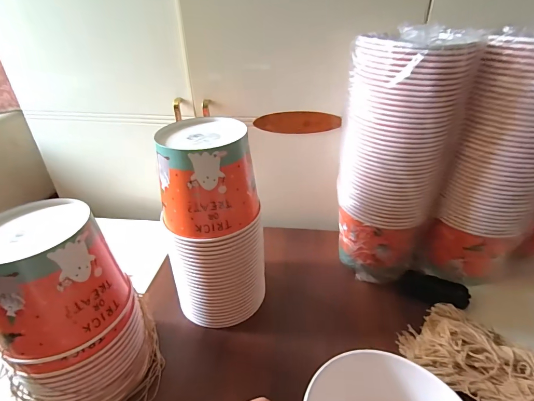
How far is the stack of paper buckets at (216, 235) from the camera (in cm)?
50.4
